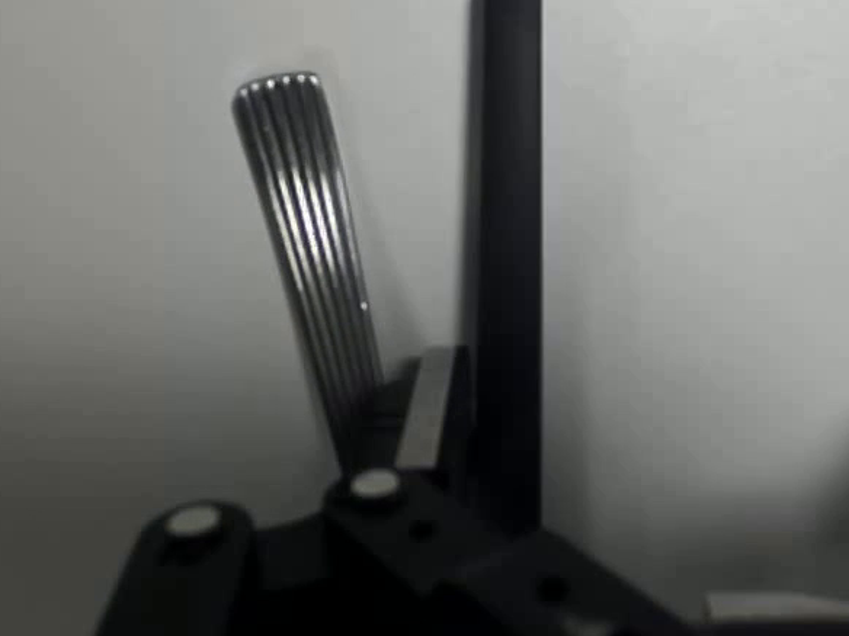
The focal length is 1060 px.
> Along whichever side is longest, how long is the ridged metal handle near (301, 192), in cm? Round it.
6 cm
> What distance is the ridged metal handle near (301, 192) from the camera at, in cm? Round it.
17 cm
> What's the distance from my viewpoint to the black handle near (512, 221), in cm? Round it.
17 cm
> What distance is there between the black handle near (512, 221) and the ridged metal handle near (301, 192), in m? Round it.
0.03 m
